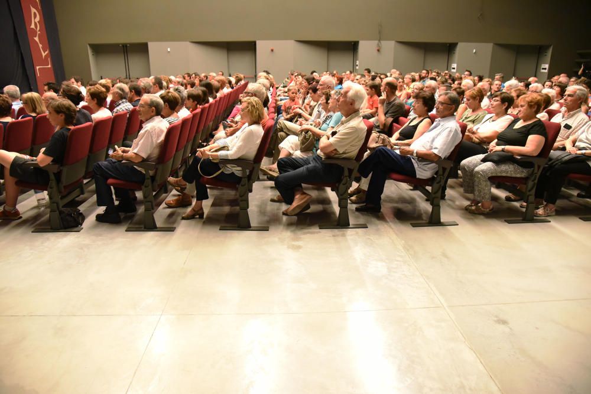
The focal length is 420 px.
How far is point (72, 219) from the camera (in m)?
3.64
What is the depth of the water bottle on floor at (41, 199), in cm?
413.1
